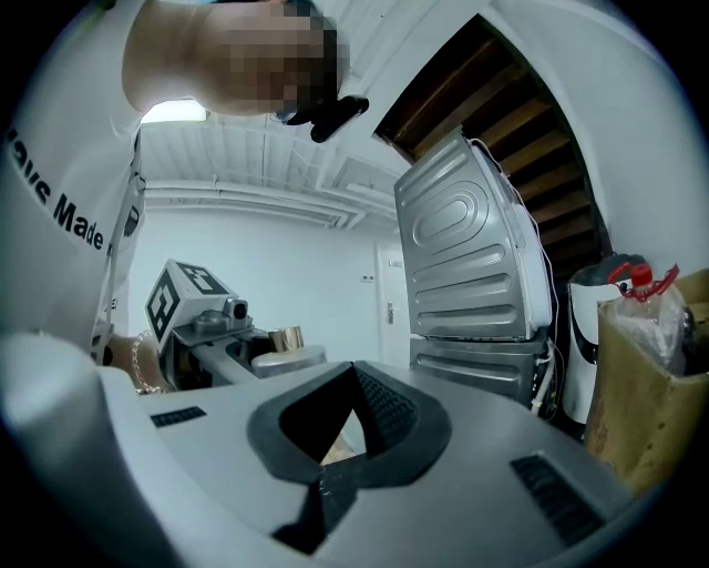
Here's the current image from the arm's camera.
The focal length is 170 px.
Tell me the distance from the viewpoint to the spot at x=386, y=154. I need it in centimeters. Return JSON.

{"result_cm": 126.8}

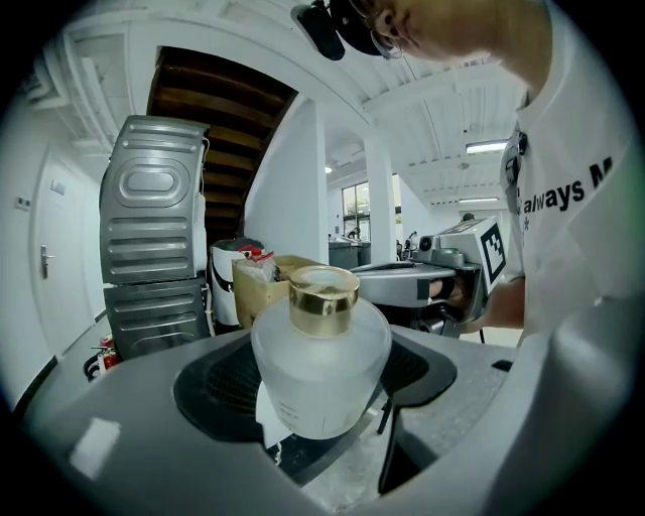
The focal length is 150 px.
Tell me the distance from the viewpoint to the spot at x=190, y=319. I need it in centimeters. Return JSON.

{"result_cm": 57.2}

